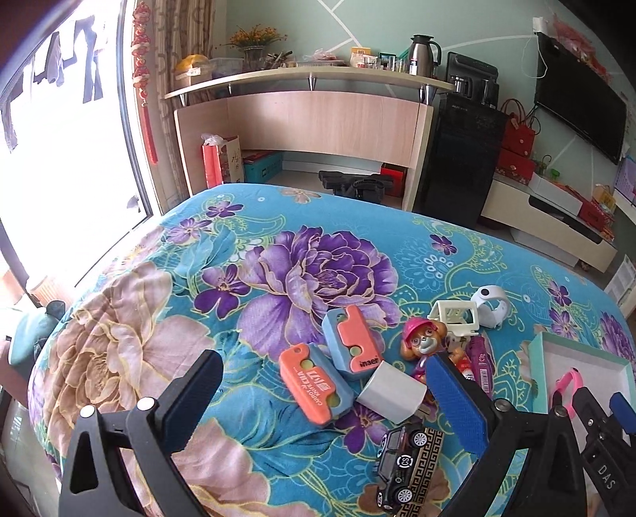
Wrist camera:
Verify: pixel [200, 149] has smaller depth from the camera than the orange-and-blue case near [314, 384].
No
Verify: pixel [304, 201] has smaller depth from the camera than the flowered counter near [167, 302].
No
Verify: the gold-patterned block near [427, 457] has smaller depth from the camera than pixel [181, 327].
Yes
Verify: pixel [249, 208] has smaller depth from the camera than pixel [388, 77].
Yes
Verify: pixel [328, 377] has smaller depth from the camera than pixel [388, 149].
Yes
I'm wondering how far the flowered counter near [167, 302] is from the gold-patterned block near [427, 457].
29.2 cm
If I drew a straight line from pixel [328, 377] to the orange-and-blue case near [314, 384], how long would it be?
1.3 cm
